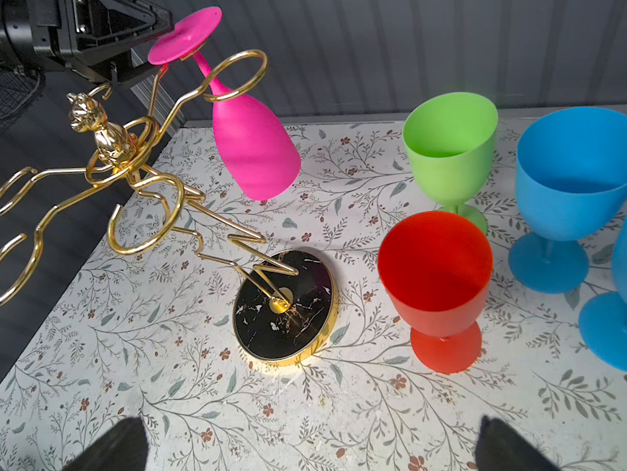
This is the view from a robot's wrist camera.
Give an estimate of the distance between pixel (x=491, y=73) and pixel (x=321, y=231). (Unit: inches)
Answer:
13.2
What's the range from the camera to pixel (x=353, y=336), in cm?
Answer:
42.5
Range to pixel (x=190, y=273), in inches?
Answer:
23.4
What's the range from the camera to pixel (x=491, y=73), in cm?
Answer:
51.3
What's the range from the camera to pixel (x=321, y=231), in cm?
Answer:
53.4
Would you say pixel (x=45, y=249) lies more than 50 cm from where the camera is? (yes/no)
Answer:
yes
